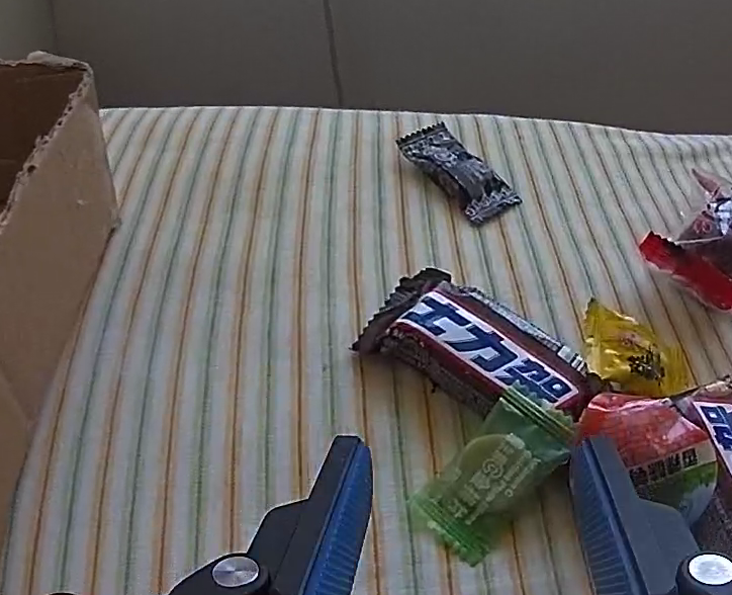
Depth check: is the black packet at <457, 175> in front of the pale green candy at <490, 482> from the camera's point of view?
no
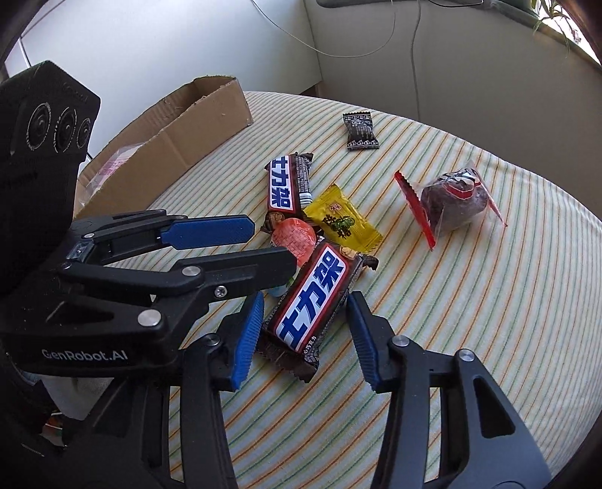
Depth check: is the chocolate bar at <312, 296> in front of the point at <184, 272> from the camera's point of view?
no
